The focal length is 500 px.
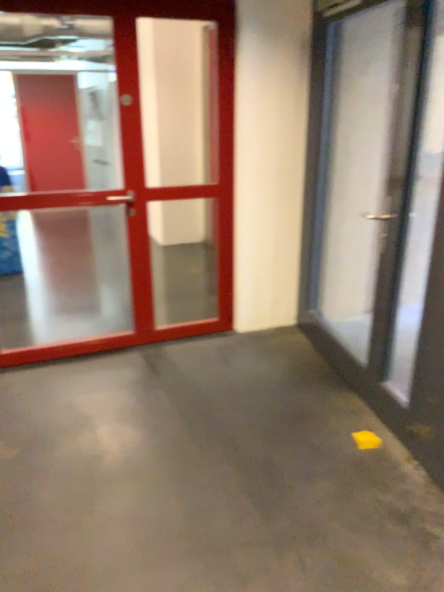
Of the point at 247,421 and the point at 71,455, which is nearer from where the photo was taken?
the point at 71,455

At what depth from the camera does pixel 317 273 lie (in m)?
3.59

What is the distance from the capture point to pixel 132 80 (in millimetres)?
2928

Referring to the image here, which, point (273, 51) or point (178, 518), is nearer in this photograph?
point (178, 518)

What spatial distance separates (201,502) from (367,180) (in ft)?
8.03

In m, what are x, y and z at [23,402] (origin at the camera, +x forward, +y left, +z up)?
(2.83, 1.12, -0.64)

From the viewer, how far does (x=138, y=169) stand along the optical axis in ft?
10.3

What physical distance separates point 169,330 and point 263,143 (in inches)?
57.1

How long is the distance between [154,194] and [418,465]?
2150mm

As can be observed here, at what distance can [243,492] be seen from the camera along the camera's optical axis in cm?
216

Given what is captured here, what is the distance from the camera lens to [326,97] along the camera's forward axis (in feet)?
10.5

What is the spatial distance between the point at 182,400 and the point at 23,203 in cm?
144

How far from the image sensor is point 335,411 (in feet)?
8.90

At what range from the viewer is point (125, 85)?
116 inches

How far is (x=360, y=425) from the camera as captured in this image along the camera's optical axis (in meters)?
2.58

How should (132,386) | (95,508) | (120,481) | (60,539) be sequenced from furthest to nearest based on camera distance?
(132,386) → (120,481) → (95,508) → (60,539)

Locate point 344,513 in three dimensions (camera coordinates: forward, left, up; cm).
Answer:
(205, -51, -92)

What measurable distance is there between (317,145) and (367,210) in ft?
2.11

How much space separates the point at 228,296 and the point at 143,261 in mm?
695

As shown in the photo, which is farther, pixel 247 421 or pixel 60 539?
pixel 247 421

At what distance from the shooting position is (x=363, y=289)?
3795 millimetres

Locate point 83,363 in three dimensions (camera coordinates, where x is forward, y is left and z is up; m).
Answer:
(3.25, 0.90, -0.48)

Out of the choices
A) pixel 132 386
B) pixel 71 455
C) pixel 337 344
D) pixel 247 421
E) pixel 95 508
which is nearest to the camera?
pixel 95 508
